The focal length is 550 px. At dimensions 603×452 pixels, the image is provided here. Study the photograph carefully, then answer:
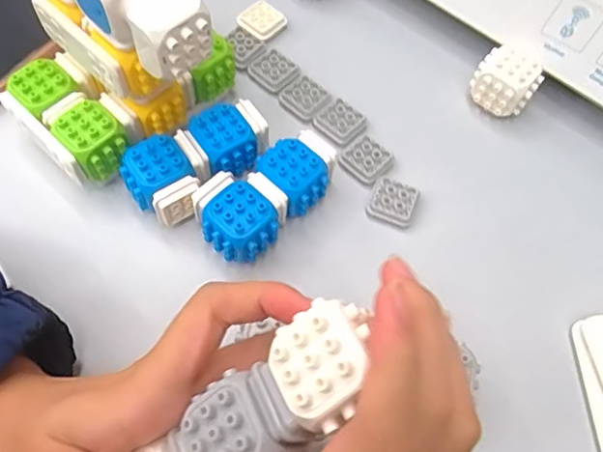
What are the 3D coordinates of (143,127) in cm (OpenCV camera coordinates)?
(-8.8, -5.5, 30.5)

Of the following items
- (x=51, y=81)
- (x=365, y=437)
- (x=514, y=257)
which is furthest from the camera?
(x=514, y=257)

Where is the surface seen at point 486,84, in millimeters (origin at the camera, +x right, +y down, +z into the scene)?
(117, -89, 344)

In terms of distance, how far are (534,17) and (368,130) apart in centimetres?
12.5

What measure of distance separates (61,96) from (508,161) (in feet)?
0.896

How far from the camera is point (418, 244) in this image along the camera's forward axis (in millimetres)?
317

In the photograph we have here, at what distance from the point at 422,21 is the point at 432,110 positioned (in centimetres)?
8.1

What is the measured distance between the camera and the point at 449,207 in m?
0.333

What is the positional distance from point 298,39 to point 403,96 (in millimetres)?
86

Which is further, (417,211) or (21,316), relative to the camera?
(417,211)

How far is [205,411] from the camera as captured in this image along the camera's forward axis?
0.580 ft

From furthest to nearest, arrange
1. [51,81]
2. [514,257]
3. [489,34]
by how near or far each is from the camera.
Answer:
[489,34]
[514,257]
[51,81]

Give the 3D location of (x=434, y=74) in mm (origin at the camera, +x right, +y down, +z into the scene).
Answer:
(92, -105, 378)

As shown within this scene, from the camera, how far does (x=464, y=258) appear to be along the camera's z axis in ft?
1.053

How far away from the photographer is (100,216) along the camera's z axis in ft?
1.031

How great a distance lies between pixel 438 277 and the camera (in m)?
0.312

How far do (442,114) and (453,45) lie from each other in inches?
2.46

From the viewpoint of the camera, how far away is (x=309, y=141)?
30.9 cm

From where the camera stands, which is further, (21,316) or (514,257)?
(514,257)

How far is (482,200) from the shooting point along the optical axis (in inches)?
13.35

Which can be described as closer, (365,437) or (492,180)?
(365,437)

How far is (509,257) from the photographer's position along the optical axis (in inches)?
12.87

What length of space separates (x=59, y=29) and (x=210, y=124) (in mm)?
88
